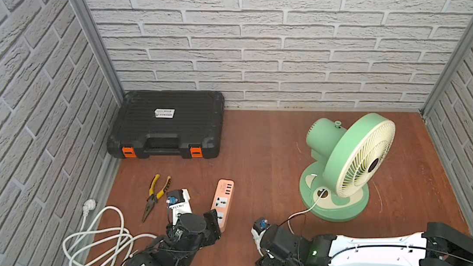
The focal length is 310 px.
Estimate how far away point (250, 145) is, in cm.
111.7
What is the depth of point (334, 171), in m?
0.74
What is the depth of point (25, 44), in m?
0.72
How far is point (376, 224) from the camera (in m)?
0.94
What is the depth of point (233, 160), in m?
1.08
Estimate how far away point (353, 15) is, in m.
0.97
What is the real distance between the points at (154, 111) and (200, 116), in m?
0.16
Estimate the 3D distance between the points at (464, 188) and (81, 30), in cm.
132.6
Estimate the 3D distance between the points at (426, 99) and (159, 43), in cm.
100.6
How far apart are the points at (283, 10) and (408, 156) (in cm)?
64.8
